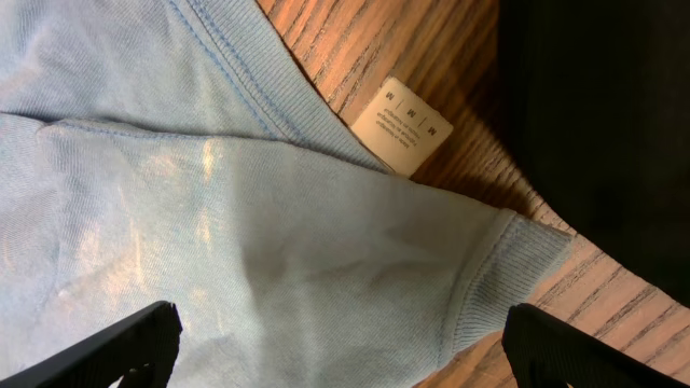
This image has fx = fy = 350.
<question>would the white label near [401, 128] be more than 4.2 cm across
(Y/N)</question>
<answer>N</answer>
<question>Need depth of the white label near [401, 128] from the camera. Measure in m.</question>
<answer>approximately 0.113 m</answer>
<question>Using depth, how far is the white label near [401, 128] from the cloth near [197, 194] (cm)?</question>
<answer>approximately 7.8 cm</answer>
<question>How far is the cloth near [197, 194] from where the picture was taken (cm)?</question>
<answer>approximately 13.1 cm</answer>
